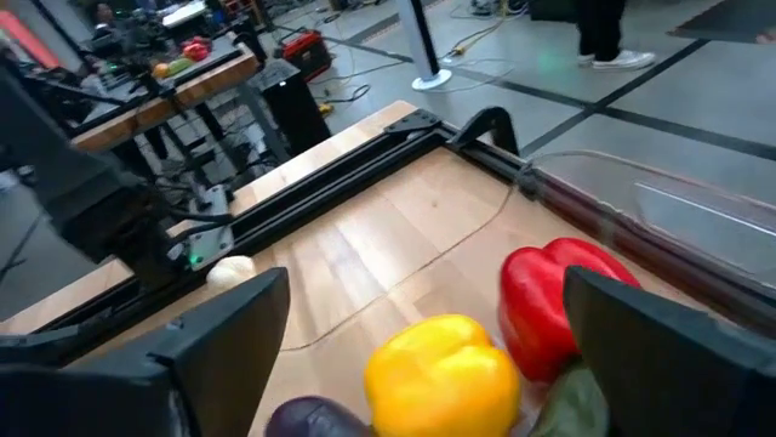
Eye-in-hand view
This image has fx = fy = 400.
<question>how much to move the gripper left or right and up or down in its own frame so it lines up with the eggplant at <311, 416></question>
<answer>46 mm to the left, 94 mm down</answer>
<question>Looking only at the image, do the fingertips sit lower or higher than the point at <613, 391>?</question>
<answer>higher</answer>
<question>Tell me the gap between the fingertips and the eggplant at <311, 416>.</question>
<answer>113 mm</answer>
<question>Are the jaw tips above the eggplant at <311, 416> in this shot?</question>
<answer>yes</answer>
